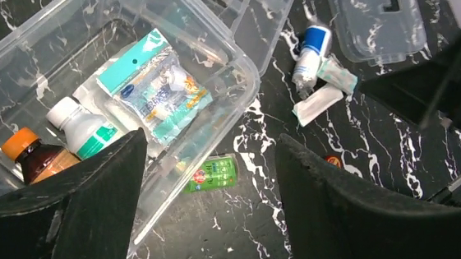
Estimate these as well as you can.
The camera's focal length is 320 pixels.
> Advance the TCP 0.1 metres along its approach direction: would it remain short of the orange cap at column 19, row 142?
No
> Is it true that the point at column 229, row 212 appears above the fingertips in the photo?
No.
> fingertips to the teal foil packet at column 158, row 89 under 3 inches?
No
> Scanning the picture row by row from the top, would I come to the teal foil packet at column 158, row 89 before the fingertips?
Yes.
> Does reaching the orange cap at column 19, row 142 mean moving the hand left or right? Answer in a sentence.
To grasp the orange cap at column 19, row 142, the jaws have to slide left.
